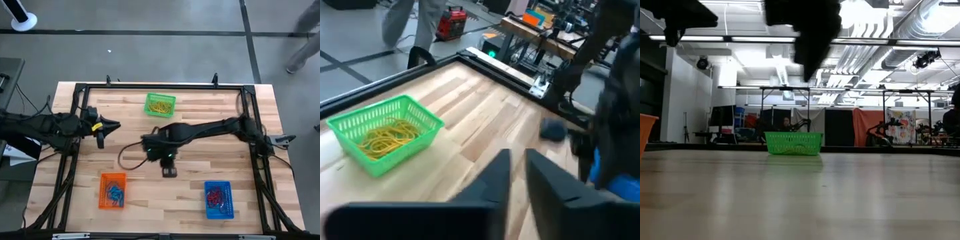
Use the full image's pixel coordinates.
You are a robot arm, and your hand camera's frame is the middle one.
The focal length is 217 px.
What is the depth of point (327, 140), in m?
0.365
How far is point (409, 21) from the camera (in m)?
3.341
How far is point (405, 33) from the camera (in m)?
2.943
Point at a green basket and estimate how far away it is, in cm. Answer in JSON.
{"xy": [409, 153], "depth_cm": 38.6}
